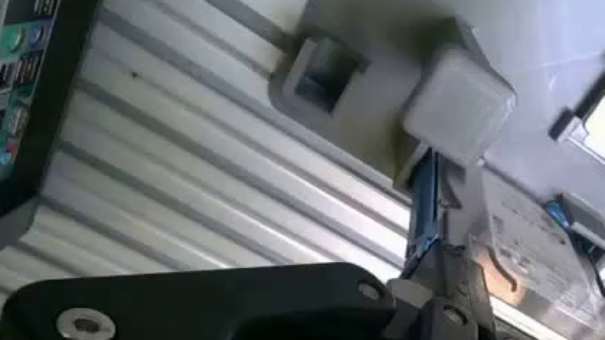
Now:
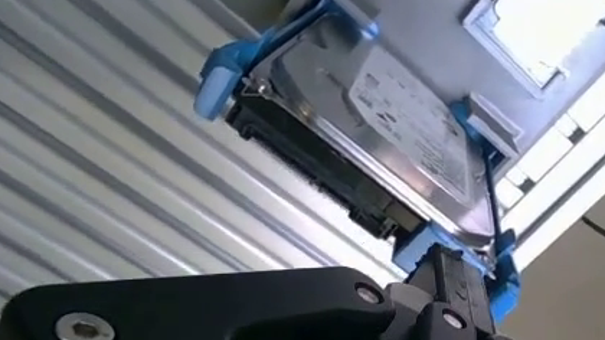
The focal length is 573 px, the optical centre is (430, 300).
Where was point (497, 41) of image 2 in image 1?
[588, 150]
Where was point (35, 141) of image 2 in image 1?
hidden
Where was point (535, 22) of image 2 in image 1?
out of view
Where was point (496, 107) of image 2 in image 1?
[585, 200]
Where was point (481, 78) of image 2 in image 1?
[573, 180]
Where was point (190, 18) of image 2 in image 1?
[312, 163]
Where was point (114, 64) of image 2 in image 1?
[248, 208]
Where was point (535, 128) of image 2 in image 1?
out of view
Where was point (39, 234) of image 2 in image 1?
out of view
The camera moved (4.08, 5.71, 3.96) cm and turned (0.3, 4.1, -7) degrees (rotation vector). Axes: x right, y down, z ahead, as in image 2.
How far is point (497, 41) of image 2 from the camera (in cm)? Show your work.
In image 1: (588, 150)
Lens distortion: small
Without the rotation = (588, 150) rotated by (-0.3, -4.1, 7) degrees = (561, 173)
Shift in y = 173 - 41 = 132 px
Pixels from centre = 173 - 300 = -127 px
Depth = (focal length * move down - pixels from centre * move ahead) / shift = (573 * 5.71 - (-127) * 3.96) / 132 = (3271.83 - (-502.92)) / 132 = 3774.75 / 132 = 28.6 cm
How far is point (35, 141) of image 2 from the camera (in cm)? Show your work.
In image 1: hidden, so can't triangulate
Depth ~ 32.6 cm
